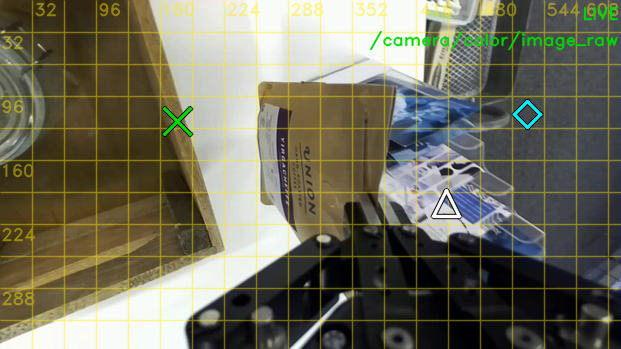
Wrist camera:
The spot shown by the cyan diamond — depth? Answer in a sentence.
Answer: The spot shown by the cyan diamond sits about 72.5 inches away.
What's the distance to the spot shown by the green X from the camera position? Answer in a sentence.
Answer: It's roughly 9.4 inches from the lens.
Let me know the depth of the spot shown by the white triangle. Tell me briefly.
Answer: Roughly 14.4 inches.
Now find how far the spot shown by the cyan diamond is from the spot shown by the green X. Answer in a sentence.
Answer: It's about 82.6 inches.
